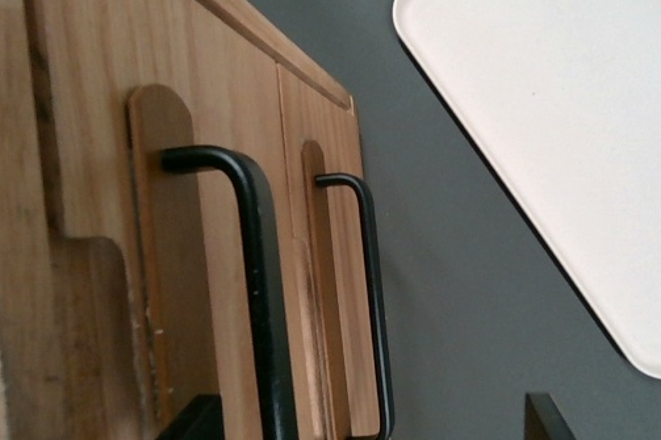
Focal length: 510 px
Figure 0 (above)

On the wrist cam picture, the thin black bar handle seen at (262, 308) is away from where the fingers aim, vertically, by 28 mm up.
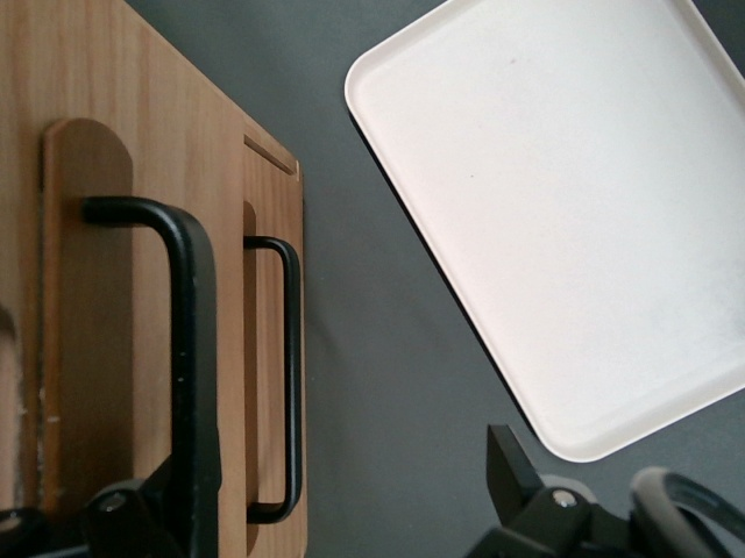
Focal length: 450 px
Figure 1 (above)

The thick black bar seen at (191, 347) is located 65 mm from the end effector's fingertips.
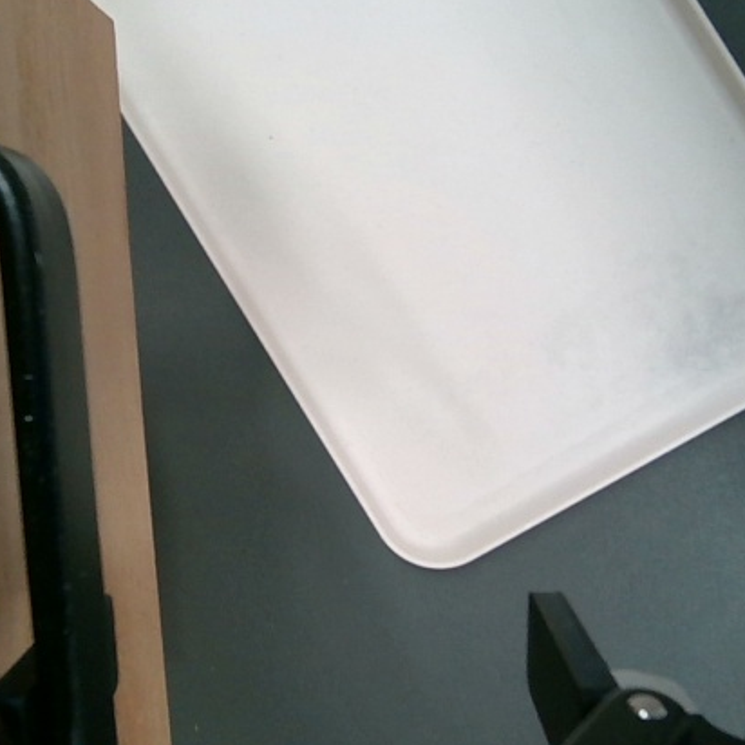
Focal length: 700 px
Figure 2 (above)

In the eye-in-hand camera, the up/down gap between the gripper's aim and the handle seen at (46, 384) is 56 mm up.
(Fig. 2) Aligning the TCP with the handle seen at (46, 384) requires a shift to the left.
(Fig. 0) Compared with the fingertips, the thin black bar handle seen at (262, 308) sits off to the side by 34 mm to the left.
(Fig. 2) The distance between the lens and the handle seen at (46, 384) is 111 mm.
